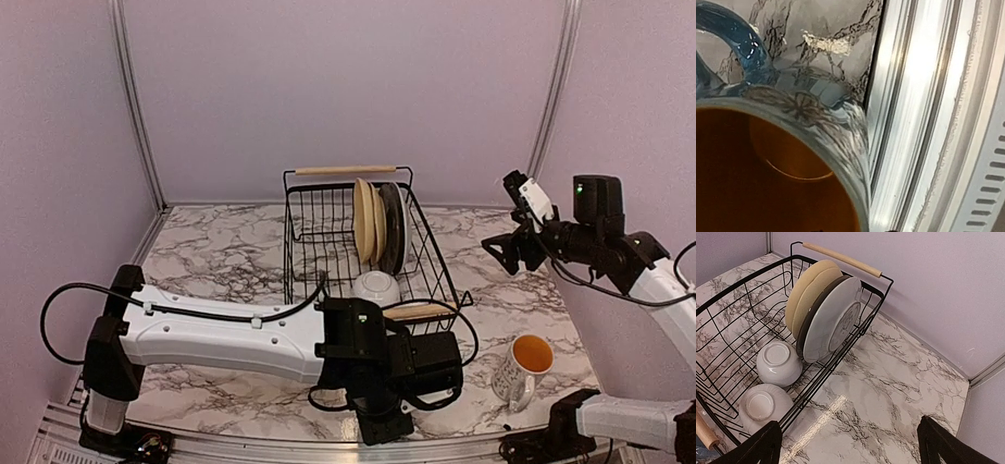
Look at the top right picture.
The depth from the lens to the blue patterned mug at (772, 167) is 7.3 in.
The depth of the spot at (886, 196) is 7.9 in.
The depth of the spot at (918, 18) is 6.6 in.
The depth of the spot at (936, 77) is 7.0 in.
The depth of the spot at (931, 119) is 7.3 in.
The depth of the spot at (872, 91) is 7.2 in.
